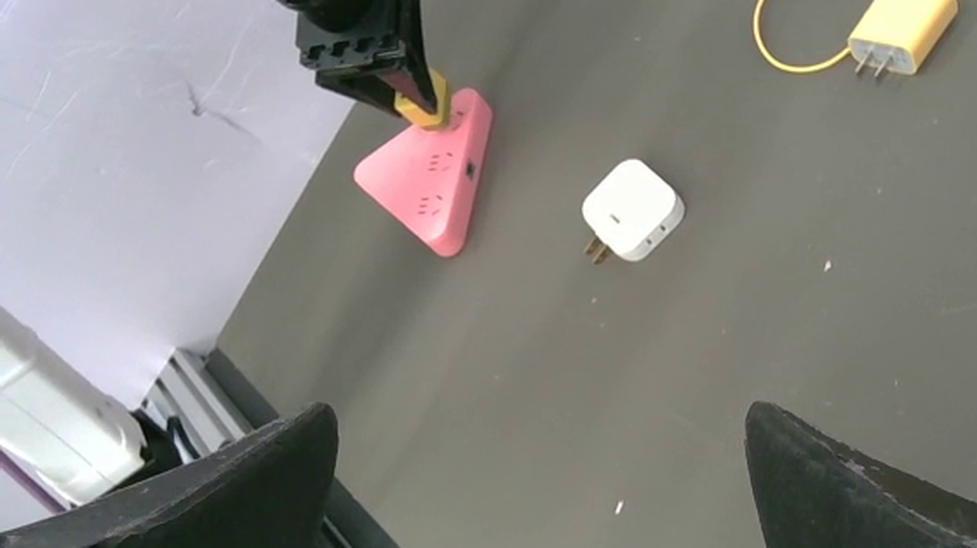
An instruction says 'move ___ from the yellow charger block located at <911, 13> to reach the white adapter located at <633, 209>' in the camera's view. Which word would make it wrong, left or right?
right

After rotating the image a quarter turn to the left, would the yellow charger block located at <911, 13> sit above or below the white adapter?
above

